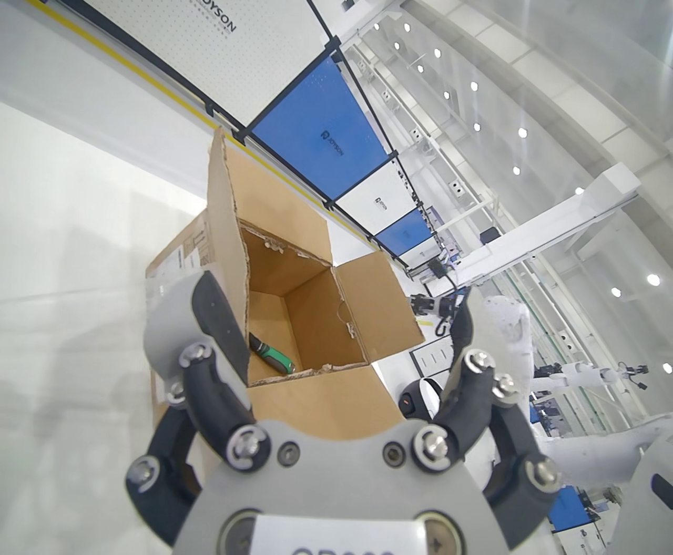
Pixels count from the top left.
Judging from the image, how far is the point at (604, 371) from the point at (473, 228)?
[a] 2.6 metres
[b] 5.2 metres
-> [b]
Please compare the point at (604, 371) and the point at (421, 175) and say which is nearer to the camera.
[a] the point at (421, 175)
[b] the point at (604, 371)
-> [b]
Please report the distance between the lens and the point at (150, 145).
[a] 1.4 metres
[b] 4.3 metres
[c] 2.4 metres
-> [a]
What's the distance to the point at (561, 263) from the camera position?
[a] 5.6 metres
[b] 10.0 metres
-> [a]
